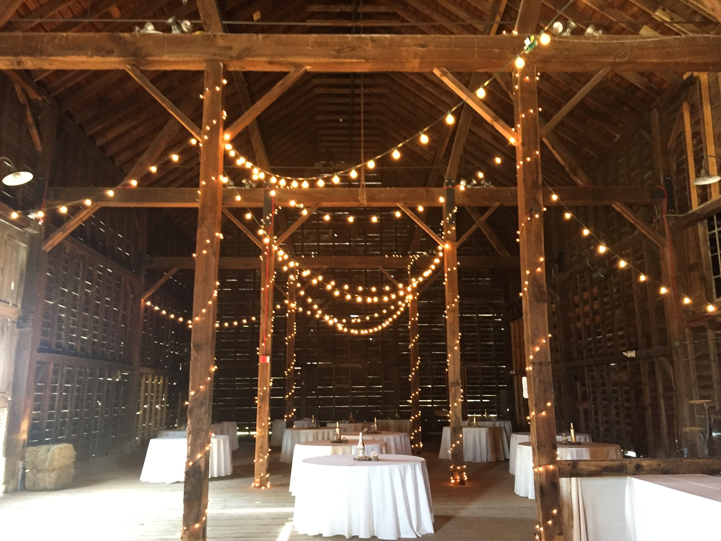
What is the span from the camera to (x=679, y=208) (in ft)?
27.7

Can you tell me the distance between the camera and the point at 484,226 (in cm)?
1251

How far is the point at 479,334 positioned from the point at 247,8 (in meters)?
10.1

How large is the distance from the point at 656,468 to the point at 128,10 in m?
7.98

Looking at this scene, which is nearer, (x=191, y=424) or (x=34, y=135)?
(x=191, y=424)

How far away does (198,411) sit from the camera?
15.8ft

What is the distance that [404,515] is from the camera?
490cm

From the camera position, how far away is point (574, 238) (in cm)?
1217

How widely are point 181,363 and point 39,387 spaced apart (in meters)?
7.10

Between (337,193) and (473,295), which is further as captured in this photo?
(473,295)

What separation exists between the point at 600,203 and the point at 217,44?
20.3 feet

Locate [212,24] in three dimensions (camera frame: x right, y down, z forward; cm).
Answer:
(-154, -255, 613)

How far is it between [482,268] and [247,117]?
1062 cm

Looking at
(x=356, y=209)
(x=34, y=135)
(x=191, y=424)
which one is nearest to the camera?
(x=191, y=424)

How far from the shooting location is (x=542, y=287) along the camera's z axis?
16.3 feet

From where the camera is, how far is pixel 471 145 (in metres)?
11.8

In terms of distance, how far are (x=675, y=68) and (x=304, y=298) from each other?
445 inches

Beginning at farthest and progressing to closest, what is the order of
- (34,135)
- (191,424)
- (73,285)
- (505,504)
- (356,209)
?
(356,209) > (73,285) > (34,135) > (505,504) > (191,424)

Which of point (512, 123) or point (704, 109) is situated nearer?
point (704, 109)

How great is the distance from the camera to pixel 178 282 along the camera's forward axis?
15.2 meters

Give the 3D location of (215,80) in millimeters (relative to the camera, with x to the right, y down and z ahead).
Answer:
(-1331, -1751, 5422)

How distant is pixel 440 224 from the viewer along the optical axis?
15.8 meters

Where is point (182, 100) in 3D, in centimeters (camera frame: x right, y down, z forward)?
(-300, -285, 990)
